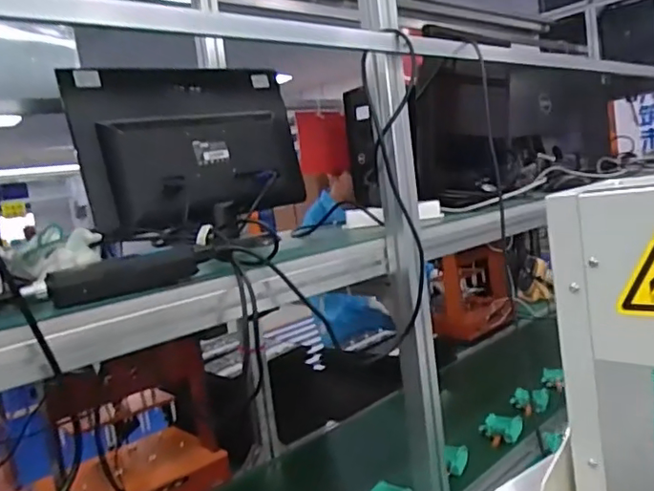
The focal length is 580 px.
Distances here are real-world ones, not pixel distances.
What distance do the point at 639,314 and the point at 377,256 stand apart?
521 mm

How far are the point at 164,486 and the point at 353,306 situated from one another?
102.3cm

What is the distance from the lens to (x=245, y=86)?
3.695 ft

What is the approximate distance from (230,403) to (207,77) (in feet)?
2.216

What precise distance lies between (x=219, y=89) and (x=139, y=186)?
0.902 ft

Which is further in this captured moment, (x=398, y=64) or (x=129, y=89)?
(x=129, y=89)

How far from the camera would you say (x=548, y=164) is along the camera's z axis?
1607 mm

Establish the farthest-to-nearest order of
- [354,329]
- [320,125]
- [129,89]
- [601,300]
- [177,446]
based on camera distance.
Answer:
[354,329]
[320,125]
[177,446]
[129,89]
[601,300]

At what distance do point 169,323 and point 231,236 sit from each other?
37.7 cm

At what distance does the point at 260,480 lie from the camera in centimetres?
123.6

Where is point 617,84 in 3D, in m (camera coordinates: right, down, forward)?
(1.232, -0.683, 2.455)

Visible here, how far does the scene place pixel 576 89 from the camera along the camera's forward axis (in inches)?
69.76

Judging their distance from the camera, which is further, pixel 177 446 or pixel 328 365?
pixel 328 365

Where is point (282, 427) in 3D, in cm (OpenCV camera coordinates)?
(-10.3, 41.7, 132.6)

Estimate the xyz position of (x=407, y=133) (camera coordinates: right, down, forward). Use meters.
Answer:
(0.119, -0.167, 0.861)

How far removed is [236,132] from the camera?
3.450ft

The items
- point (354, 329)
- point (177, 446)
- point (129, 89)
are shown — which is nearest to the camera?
point (129, 89)

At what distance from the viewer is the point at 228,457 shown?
1.257 meters

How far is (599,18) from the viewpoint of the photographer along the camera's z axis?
2497 mm

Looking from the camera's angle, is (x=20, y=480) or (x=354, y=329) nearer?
(x=20, y=480)

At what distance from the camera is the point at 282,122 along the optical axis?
1.150 meters

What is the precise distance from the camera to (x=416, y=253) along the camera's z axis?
86.7cm

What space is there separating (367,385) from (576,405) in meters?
1.145
